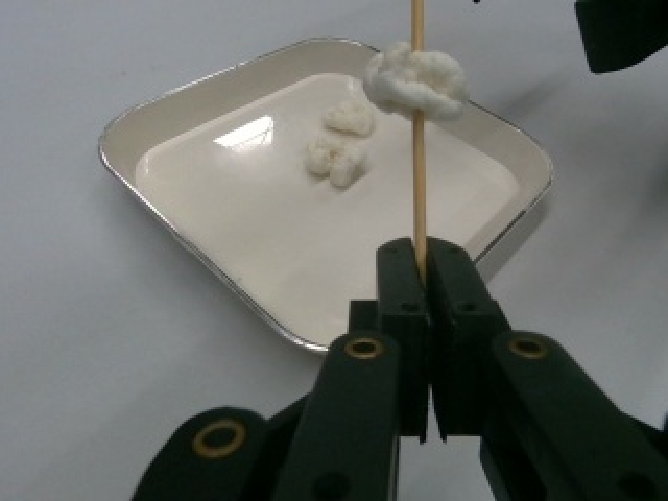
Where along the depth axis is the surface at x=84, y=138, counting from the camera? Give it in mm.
Its depth is about 212 millimeters.
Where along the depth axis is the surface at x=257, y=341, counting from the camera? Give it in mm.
Its depth is about 153 millimeters.
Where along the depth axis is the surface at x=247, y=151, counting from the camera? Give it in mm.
Its depth is about 210 millimeters.
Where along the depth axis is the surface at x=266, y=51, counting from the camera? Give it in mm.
Its depth is about 271 millimeters.
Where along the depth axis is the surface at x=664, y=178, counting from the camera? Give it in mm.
Its depth is about 222 millimeters.
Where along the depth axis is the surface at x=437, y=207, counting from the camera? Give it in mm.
Its depth is about 195 millimeters.
